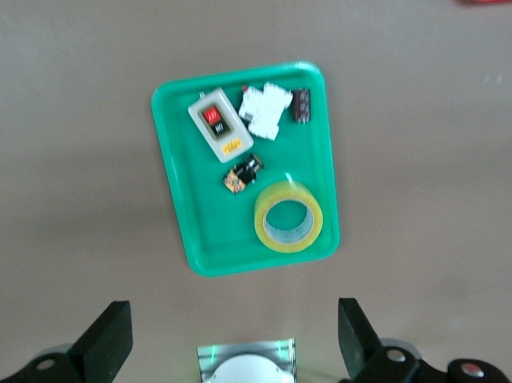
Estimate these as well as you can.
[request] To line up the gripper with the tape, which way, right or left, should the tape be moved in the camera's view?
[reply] Left
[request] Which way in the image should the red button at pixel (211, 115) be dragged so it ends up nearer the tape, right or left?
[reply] Right
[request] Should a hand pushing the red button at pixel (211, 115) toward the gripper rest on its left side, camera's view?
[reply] Yes
